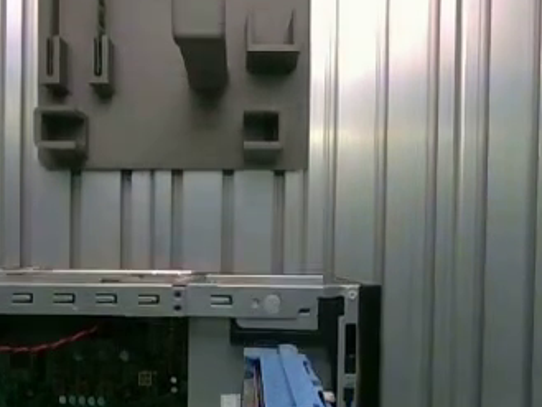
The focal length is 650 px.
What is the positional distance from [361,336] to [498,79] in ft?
0.922

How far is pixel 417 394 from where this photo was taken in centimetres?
50.4

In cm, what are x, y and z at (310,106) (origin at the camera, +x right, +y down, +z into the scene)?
(3.0, -7.4, 51.8)

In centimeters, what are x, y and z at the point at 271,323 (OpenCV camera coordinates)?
(0.0, 6.3, 33.5)

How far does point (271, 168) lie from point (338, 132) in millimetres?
60

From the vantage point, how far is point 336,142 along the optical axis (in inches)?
20.38

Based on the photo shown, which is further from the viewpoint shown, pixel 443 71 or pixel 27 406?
pixel 443 71

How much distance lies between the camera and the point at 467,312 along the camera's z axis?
51.0 centimetres

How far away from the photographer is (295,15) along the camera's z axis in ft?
1.700

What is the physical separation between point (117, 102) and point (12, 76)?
8.7cm

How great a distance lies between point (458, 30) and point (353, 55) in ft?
0.281

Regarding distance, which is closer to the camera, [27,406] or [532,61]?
[27,406]

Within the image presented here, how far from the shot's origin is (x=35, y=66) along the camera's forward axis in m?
0.513

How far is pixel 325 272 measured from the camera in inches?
20.00

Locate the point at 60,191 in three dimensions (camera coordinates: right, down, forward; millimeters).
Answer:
(-165, -9, 505)

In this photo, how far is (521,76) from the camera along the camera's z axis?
52.7 cm

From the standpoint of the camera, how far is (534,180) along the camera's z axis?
52.1cm

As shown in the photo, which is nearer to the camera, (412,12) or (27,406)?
(27,406)

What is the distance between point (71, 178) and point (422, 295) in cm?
28.9

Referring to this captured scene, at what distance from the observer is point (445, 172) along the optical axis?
0.518m

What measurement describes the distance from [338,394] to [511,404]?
23.3 cm
